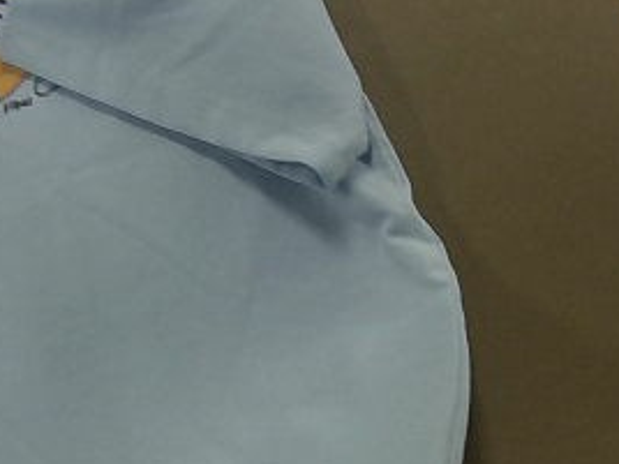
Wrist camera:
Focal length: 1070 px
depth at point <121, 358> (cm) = 44.5
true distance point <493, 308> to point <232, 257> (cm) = 11.0
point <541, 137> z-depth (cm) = 43.7
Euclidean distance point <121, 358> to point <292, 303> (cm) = 7.6
